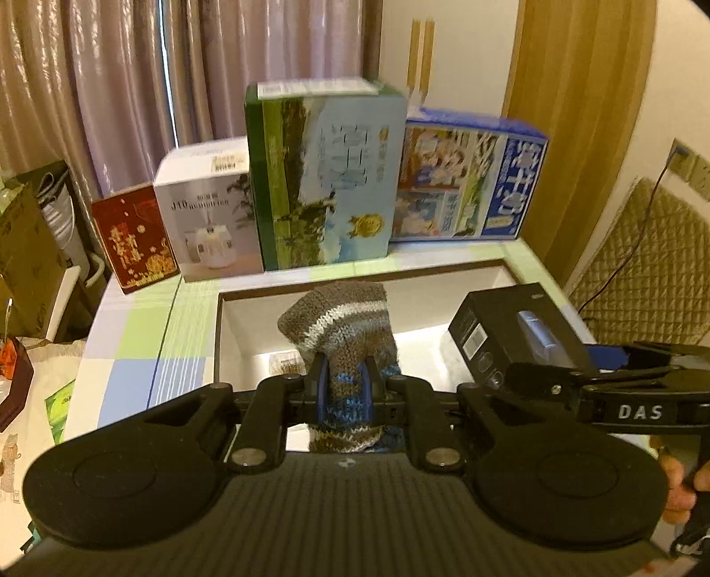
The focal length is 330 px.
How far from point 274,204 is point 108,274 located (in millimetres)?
1403

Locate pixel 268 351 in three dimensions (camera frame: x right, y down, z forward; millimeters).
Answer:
(-98, 88, 402)

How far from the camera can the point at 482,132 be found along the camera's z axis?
448 mm

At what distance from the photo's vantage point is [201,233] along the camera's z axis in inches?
17.16

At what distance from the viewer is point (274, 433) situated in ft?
0.22

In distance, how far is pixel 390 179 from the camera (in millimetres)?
447

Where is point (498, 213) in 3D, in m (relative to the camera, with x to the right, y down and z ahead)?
(0.282, -0.124, 0.559)

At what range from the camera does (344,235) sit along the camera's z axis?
501 millimetres

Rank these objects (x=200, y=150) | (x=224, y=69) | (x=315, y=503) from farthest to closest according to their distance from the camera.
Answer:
(x=224, y=69) → (x=200, y=150) → (x=315, y=503)

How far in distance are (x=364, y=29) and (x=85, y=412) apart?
1.39m

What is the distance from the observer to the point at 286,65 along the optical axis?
1.03 m

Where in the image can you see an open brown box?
[355,278]

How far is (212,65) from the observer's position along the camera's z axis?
975 millimetres

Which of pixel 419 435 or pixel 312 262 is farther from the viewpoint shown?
pixel 312 262

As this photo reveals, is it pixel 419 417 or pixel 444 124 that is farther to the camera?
pixel 444 124

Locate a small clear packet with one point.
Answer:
[286,364]

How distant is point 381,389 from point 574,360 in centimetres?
16.7

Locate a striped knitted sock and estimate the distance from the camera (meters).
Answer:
[344,331], 0.148 meters

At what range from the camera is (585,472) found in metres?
0.04

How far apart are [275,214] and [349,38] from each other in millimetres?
1026
